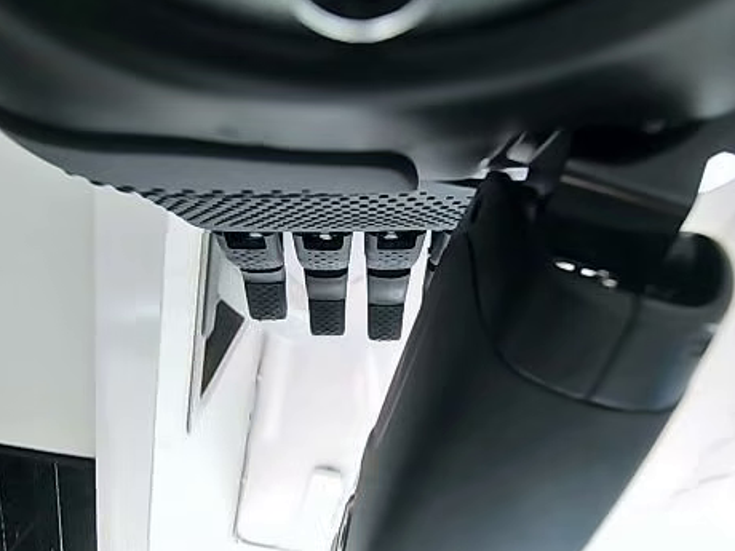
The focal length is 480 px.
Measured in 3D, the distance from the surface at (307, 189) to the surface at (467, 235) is 2.5 cm.
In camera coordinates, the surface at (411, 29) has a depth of 4.8 cm.
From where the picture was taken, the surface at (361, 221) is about 11.0 cm away.
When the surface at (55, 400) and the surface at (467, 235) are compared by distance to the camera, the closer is the surface at (467, 235).
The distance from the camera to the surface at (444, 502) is 6.6 cm.
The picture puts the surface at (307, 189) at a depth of 7.4 cm.
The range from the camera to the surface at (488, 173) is 6.5 cm.
